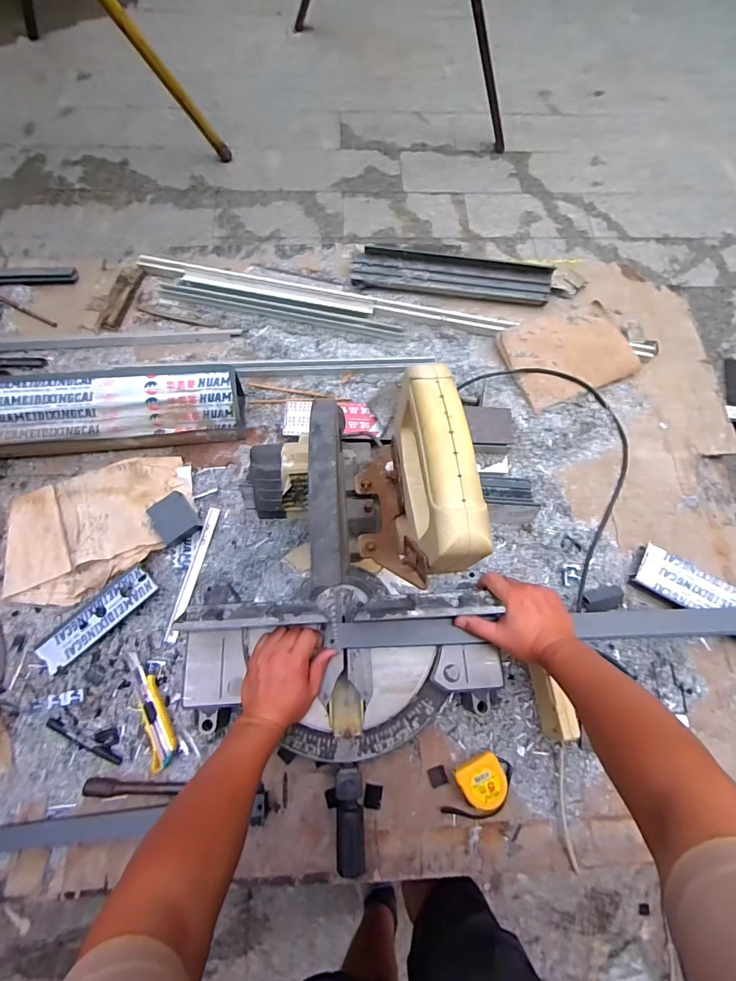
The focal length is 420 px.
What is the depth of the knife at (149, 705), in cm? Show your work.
Edge pixels: (134, 652), (160, 773)
Real size parallel to the image plane ≈ 19.7 cm
Size in the image = √((160 − 134)² + (773 − 652)²) = 124 px
Distance = focal length × real size / size in the image = 420 × 19.7 / 124 = 66.7 cm
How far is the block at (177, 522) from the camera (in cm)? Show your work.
Edge pixels: (160, 499), (186, 539)
Real size parallel to the image plane ≈ 8.5 cm
Size in the image = √((186 − 160)² + (539 − 499)²) = 48 px
Distance = focal length × real size / size in the image = 420 × 8.5 / 48 = 74.4 cm
